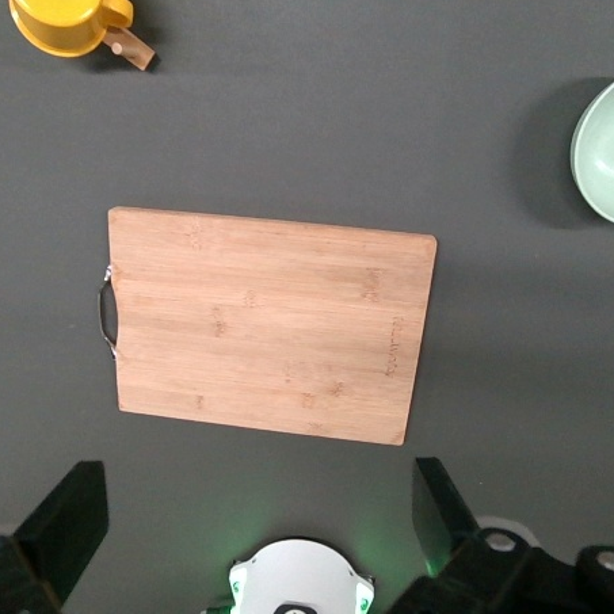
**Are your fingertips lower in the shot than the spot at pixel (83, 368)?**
Yes.

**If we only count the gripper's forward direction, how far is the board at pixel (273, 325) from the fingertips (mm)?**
Around 390 mm to go.

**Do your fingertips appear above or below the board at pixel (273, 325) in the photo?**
The fingertips appear below the board at pixel (273, 325) in the photo.

